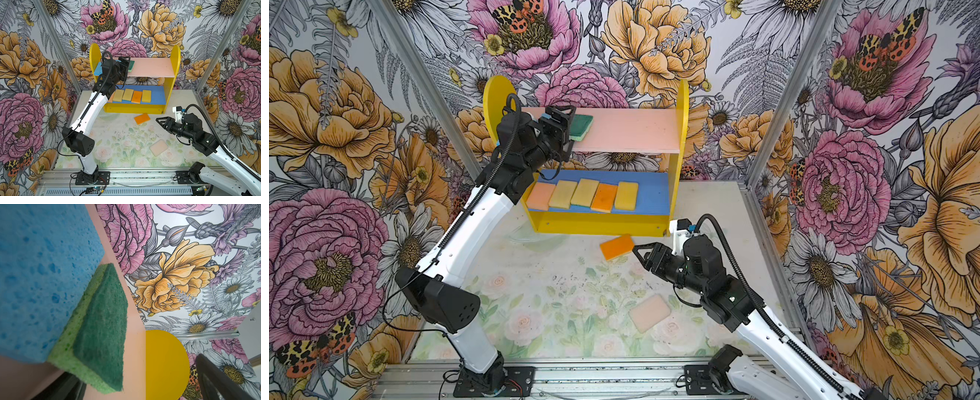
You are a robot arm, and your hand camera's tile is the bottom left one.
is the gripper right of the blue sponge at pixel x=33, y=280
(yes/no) yes
